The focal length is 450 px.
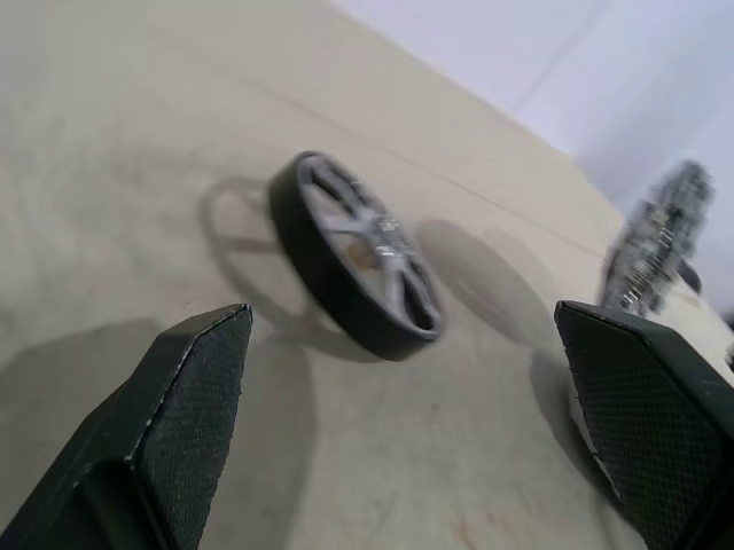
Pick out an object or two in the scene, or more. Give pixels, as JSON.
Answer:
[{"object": "rotor", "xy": [354, 257]}]

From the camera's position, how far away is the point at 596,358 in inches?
3.41

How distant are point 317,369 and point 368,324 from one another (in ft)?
0.071

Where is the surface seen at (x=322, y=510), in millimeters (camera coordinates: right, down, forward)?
(-12, 60, 114)

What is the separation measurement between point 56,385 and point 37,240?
45 mm

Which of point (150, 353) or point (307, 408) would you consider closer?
point (150, 353)

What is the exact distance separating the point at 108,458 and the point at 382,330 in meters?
0.099

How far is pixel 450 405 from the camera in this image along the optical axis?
17.3cm

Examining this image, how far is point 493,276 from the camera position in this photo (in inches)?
11.35

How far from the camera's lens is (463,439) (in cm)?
16.5

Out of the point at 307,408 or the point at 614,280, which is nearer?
the point at 307,408

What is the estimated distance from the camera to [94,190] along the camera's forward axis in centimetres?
14.2

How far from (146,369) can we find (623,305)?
7.42 inches

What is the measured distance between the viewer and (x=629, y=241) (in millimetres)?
189

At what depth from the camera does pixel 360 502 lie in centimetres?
12.2

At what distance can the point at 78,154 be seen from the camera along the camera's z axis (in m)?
0.149

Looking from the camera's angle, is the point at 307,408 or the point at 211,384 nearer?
the point at 211,384

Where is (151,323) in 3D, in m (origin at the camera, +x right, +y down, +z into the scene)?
(-0.059, 0.013, 0.122)
